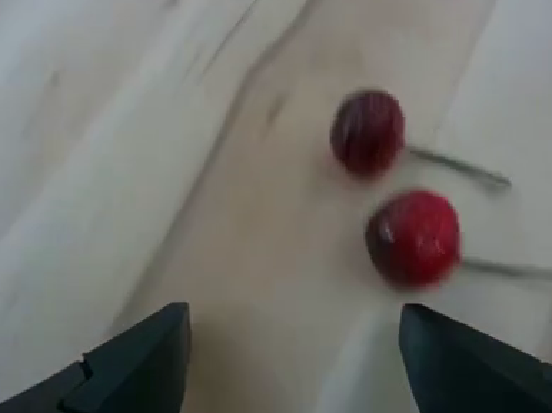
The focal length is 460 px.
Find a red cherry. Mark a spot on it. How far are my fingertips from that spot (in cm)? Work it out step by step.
Where the fingertips would meet: pixel (296, 323), depth ≈ 11.0 cm
Red cherry: pixel (414, 225), depth ≈ 10.5 cm
Ahead = object depth − fingertip depth = 10.5 − 11.0 = -0.5 cm
Right of the fingertips ≈ 2.6 cm
Down from the fingertips ≈ -2.3 cm
Distance = √(ahead² + right² + down²) = √((-0.5)² + 2.6² + (-2.3)²) = 3.5 cm
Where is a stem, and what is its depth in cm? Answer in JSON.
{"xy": [484, 175], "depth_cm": 12.9}
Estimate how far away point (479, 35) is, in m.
0.15
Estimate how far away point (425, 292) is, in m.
0.12
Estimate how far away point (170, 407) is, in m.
0.09
